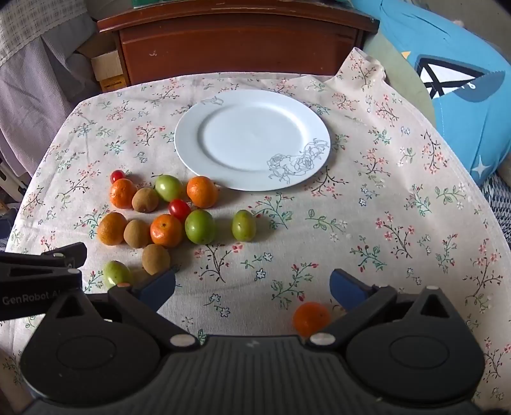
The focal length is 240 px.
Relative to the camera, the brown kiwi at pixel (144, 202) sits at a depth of 22.5 cm.
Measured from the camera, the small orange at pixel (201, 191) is 22.5 cm away.
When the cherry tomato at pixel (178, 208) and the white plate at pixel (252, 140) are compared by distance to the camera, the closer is the cherry tomato.
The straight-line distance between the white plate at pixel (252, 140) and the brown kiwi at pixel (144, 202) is 15.6 cm.
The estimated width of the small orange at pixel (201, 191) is 2.8 cm.
